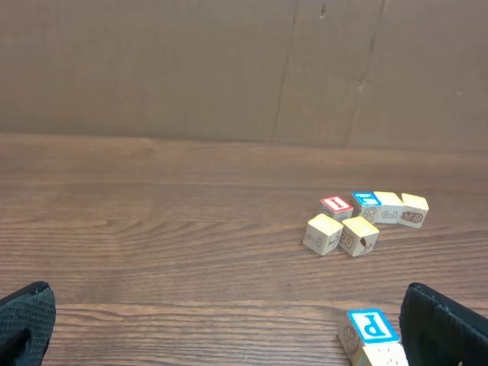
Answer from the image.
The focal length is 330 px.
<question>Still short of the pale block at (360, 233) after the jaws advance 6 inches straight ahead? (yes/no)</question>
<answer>Yes</answer>
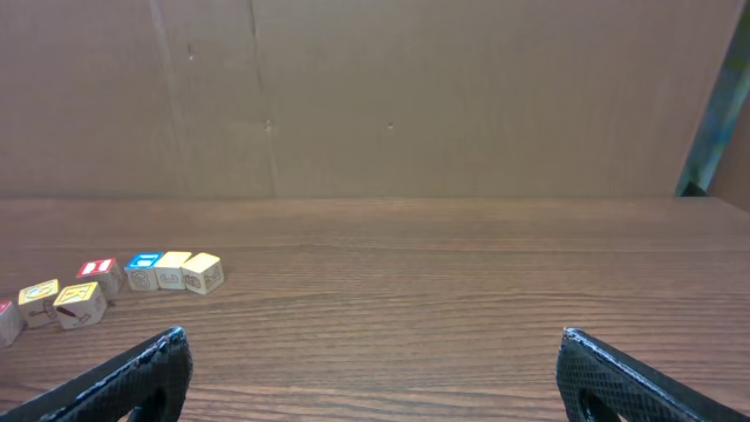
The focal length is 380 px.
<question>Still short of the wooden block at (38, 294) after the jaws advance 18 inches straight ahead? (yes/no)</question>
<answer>No</answer>
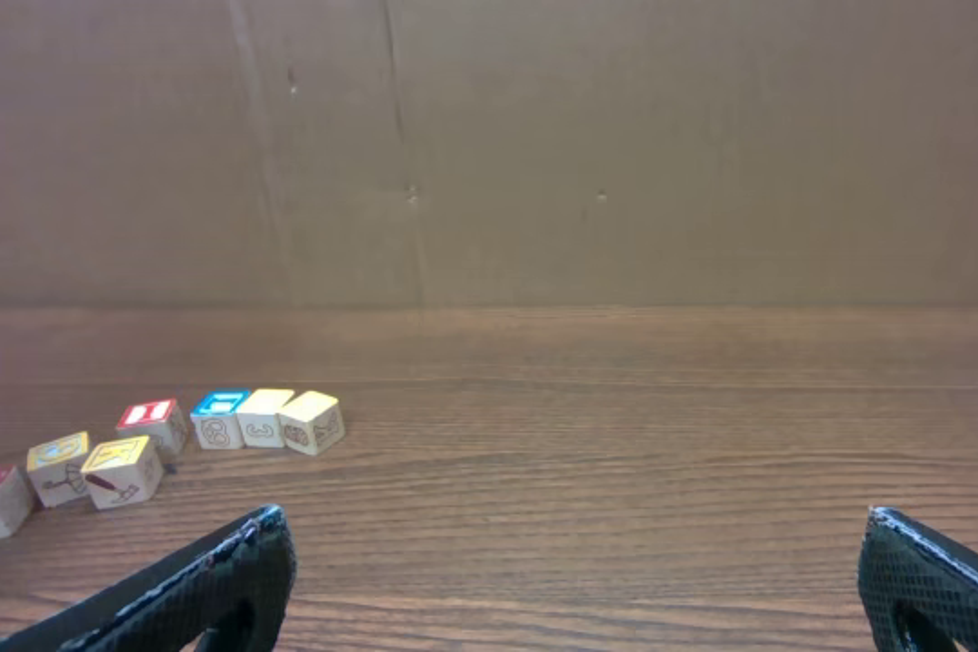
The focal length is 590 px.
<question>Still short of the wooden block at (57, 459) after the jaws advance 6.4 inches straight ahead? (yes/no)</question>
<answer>Yes</answer>
